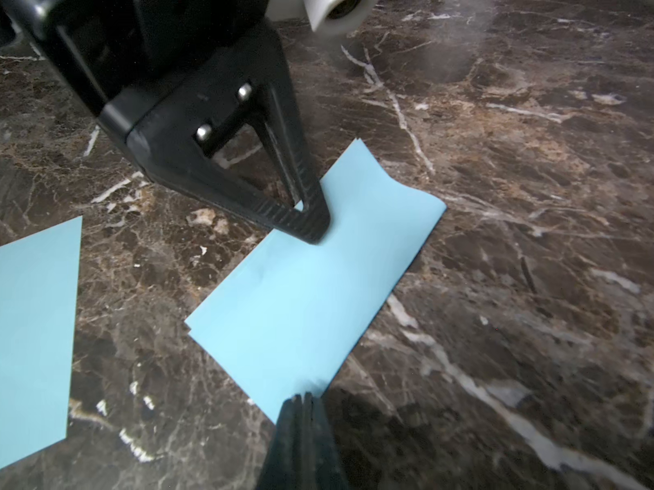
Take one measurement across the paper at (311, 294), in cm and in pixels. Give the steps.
Real span: about 12.4 cm
Opposite edges: (233, 378), (411, 188)
Span in pixels = sqrt((411 - 233)^2 + (378 - 188)^2) = 260 px
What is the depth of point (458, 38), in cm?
23.5
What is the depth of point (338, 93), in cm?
21.1
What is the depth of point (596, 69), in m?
0.19
